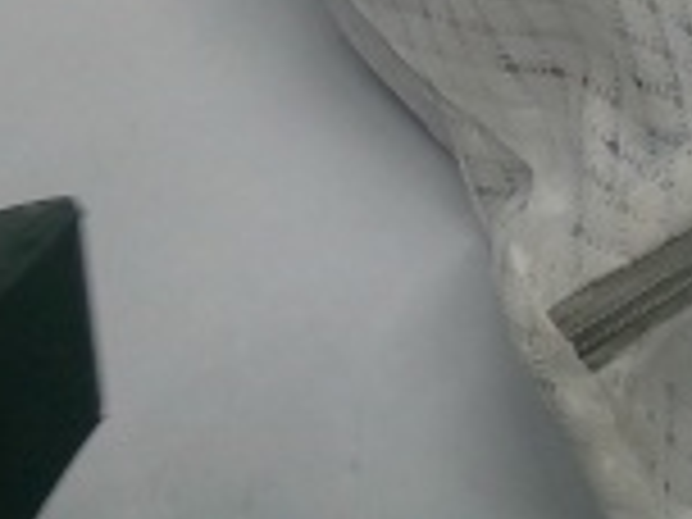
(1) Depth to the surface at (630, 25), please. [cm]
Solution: 14.6 cm
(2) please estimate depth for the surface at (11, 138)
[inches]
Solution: 8.2 in
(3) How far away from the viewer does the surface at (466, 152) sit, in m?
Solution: 0.176 m
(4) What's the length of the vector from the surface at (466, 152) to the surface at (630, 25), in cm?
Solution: 4.0 cm
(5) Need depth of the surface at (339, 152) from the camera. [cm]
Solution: 19.7 cm
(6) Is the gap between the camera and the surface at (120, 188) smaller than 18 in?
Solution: yes
